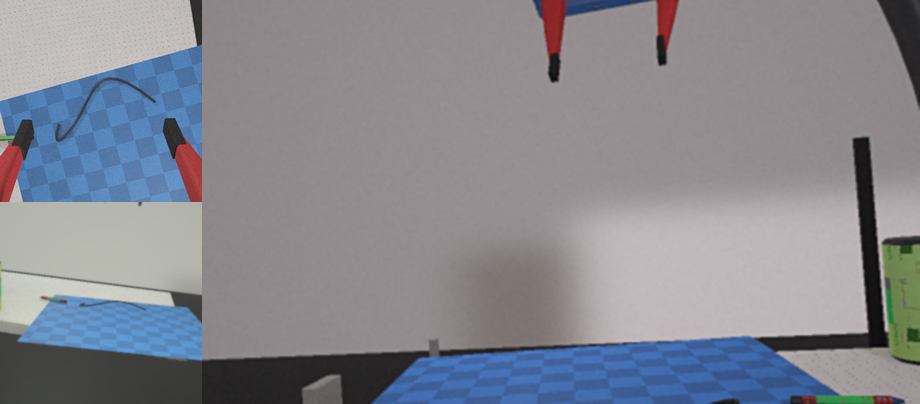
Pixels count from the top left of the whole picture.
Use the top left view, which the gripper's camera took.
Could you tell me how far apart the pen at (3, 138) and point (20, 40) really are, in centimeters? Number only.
18.5
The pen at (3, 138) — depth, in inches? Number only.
17.1
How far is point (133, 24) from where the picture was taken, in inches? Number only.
17.7
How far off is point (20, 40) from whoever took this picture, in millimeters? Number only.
450
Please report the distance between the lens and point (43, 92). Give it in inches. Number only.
17.5
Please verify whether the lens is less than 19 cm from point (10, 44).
nope
